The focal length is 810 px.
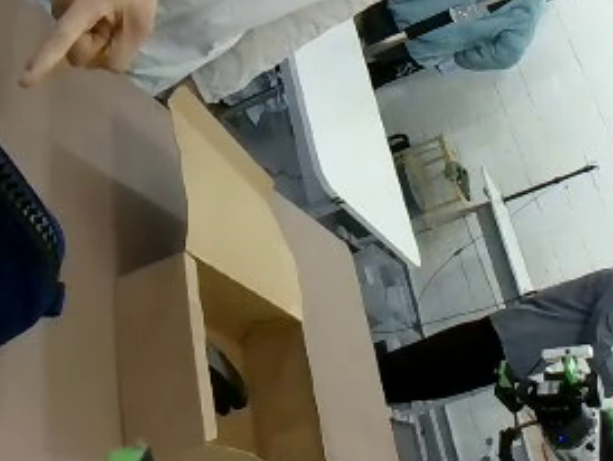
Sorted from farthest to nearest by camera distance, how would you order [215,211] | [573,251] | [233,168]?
[573,251] → [233,168] → [215,211]

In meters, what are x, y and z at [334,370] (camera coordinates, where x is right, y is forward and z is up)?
(0.040, 1.196, -0.208)

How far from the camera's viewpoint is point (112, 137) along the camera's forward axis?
84.8 cm

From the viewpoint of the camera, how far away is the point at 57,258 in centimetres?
54.5

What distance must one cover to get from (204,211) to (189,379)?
184mm

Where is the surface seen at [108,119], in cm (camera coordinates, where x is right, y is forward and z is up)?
(-21.5, 85.6, 11.9)

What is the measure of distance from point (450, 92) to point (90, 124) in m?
4.349

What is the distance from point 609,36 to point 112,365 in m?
4.562

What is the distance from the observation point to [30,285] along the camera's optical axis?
0.533m

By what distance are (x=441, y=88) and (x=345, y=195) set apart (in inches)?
142.55

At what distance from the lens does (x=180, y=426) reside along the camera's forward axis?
2.210 feet

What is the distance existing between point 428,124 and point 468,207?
99.1 cm

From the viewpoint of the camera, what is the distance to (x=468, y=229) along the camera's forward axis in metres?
4.248

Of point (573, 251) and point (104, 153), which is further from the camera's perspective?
point (573, 251)

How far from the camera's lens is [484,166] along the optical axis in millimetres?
4703

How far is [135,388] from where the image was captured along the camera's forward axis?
0.711 meters

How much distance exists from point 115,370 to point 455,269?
3641 mm

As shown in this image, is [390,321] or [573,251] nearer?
[390,321]

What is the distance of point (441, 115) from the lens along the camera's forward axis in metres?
4.934

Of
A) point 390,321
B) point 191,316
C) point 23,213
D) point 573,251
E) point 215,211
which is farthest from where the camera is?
point 573,251

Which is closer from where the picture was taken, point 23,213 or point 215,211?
point 23,213

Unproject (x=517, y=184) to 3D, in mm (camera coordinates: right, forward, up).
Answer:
(1228, 4604, 266)

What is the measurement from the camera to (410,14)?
2.926 metres
